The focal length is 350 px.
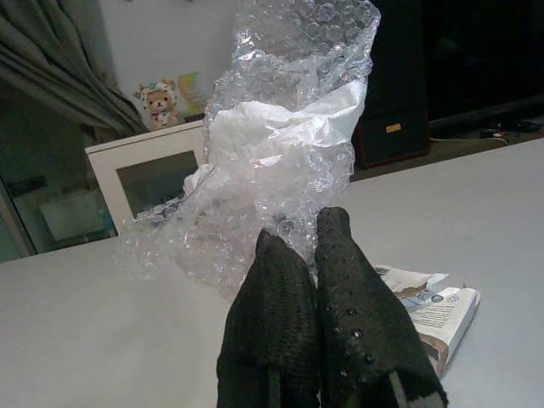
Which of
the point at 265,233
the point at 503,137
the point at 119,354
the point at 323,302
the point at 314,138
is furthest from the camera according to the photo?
the point at 503,137

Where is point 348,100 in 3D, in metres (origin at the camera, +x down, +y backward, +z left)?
(-0.036, -0.123, -0.027)

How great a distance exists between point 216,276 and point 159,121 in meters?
1.17

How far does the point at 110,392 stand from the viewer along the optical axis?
10.70 inches

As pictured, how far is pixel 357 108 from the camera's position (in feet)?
0.40

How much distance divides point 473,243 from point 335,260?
0.35 metres

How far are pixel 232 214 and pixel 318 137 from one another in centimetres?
3.9

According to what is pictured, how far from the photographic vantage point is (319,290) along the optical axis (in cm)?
6.9

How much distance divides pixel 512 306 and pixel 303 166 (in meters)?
0.26

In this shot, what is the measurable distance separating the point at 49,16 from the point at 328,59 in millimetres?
1322

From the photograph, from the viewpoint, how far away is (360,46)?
12.6 centimetres

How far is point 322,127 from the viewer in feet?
0.39

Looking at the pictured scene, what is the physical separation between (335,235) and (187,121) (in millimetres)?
1201

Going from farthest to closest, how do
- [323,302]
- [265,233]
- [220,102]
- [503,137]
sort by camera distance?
[503,137] > [220,102] > [265,233] > [323,302]

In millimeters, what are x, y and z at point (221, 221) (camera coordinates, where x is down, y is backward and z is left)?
(6, -117, 18)

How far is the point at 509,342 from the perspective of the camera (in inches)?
9.29

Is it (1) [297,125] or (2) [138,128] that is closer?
(1) [297,125]

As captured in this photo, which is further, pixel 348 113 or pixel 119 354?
pixel 119 354

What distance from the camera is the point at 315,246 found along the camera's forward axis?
3.46 inches

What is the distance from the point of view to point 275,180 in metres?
0.11

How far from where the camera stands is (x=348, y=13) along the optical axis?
0.13m

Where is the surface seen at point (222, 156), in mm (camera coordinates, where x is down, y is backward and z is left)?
(-17, -128, 19)
